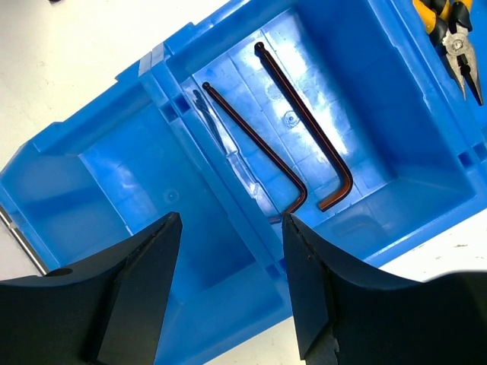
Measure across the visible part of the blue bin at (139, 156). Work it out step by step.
Real size ~ 30.6 cm
Edges: (76, 260), (439, 59)
Size in pixels = sqrt((439 - 76)**2 + (260 - 59)**2) = 415 px
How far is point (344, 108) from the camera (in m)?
0.301
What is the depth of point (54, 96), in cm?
32.0
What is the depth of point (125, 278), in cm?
8.1
